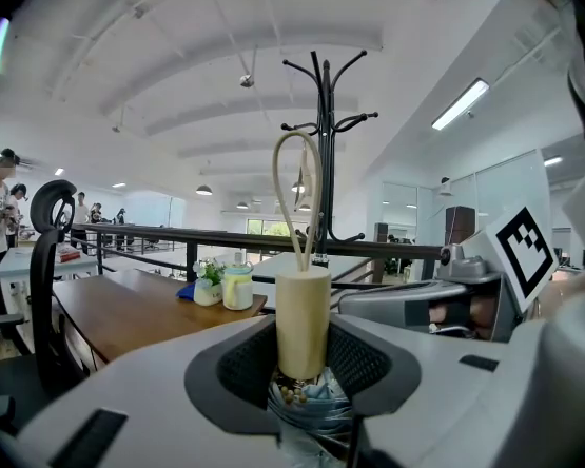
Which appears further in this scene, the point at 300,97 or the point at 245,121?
the point at 245,121

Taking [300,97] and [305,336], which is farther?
[300,97]

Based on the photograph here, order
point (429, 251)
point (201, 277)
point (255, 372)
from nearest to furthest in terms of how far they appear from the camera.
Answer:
point (255, 372) → point (201, 277) → point (429, 251)

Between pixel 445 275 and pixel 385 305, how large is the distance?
8.6 cm

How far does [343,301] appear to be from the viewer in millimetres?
129

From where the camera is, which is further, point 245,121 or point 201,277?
point 245,121

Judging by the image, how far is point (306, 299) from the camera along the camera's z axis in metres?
0.074

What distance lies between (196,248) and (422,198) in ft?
14.140

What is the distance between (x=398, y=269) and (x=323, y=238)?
5.085 m

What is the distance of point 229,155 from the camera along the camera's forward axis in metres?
4.417

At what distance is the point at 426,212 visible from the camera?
305.5 cm

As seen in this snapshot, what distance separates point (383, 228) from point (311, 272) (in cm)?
228.7

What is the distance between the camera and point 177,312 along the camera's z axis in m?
0.472

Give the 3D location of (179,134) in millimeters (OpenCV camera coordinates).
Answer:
(-2991, -2649, 3390)

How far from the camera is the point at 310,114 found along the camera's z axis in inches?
121.67

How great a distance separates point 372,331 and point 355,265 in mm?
2283

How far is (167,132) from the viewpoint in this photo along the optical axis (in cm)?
320.8

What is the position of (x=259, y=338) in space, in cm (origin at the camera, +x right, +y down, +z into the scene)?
(-1.7, 5.4, 7.2)

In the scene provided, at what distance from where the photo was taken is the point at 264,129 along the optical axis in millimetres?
3587

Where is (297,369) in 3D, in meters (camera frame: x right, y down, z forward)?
(0.002, 0.079, 0.076)

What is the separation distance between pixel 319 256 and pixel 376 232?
195.3 cm

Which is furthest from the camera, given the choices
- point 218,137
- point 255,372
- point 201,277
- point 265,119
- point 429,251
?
point 218,137

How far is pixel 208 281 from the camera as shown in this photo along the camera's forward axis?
53.8cm
